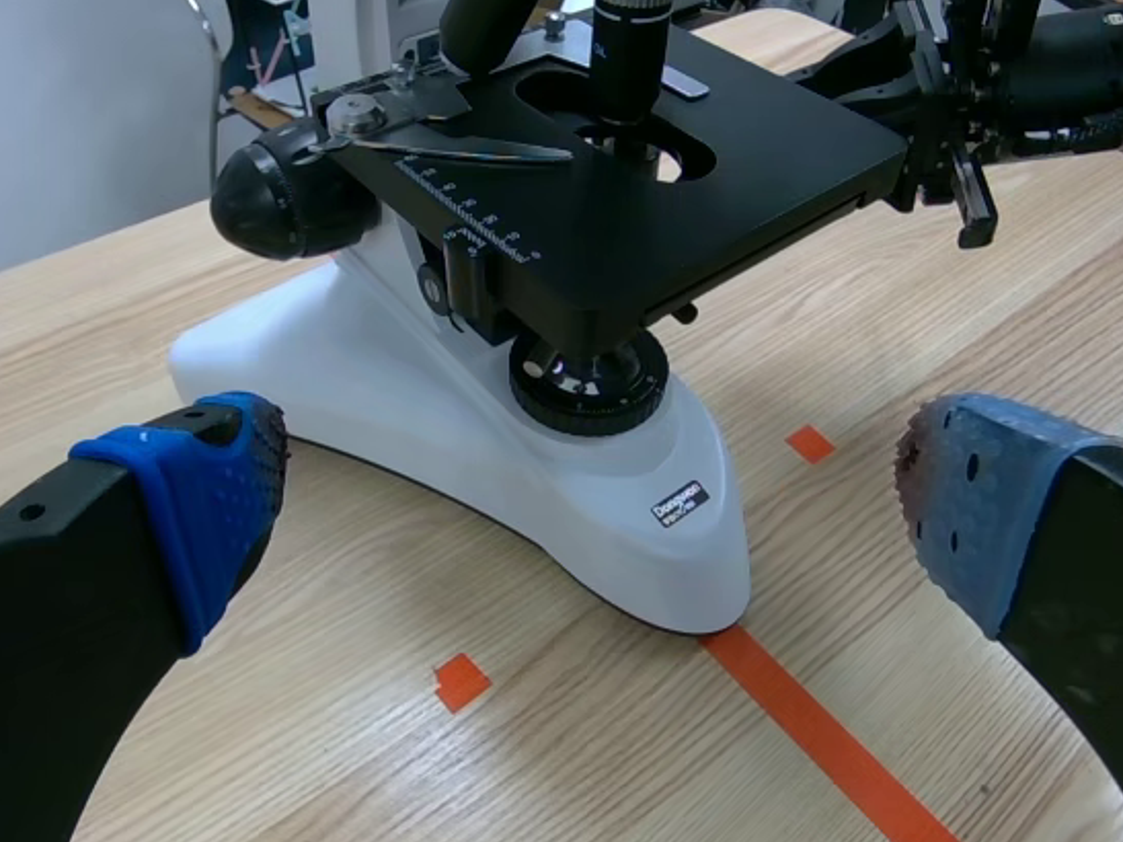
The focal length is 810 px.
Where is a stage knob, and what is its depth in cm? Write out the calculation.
Location: (286, 202)
Opposite edges: (245, 147), (325, 251)
Size in pixels = √((325 - 245)² + (251 - 147)²) = 131 px
Real size ≈ 4.6 cm
Depth = focal length × real size / size in pixels = 810 × 4.6 / 131 = 28.4 cm
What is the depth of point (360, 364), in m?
0.37
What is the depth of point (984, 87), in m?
0.32
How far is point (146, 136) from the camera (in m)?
1.30
